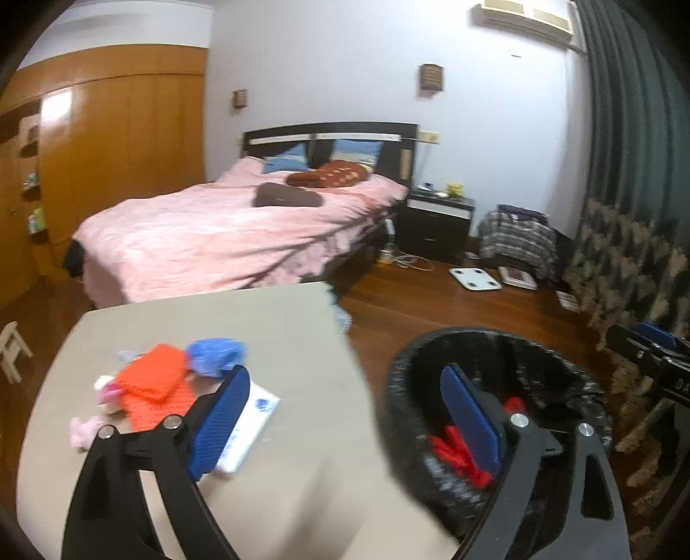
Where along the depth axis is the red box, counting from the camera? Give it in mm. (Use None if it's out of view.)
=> None
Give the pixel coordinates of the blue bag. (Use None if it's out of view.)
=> (216,356)
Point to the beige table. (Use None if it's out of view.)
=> (268,328)
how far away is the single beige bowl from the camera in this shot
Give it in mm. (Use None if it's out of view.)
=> None
